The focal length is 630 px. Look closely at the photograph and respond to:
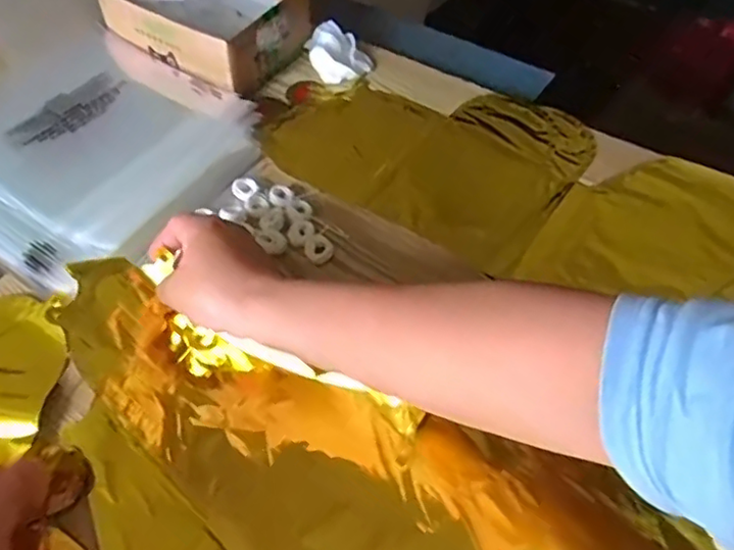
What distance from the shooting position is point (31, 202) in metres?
0.499

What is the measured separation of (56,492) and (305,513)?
15.3 centimetres

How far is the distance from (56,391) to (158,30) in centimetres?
35.4

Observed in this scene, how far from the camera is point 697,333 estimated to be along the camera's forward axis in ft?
0.900

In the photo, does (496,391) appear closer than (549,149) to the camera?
Yes

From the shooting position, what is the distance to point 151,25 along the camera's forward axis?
1.900 feet

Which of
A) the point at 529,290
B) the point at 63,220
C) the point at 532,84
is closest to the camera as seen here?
the point at 529,290

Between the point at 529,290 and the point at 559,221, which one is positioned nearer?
the point at 529,290

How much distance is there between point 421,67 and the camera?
2.117 feet

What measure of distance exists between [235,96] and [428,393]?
37.4cm

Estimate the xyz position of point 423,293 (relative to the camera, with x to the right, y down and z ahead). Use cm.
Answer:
(2.8, 0.9, 32.8)

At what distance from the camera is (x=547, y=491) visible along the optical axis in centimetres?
39.1

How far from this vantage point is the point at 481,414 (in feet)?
1.087

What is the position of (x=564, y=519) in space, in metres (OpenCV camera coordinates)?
(0.113, 0.142, 0.383)

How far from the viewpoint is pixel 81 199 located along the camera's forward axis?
0.506 m

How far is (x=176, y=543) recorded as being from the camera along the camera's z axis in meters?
0.360

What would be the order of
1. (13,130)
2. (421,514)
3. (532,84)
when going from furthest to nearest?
1. (532,84)
2. (13,130)
3. (421,514)

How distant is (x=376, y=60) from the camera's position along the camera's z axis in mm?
655

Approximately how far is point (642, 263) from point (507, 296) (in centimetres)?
23.5

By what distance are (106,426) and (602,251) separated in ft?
1.256

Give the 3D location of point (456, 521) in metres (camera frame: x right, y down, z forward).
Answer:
(0.051, 0.144, 0.380)

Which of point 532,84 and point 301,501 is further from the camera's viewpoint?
point 532,84

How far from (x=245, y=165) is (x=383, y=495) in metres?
0.303
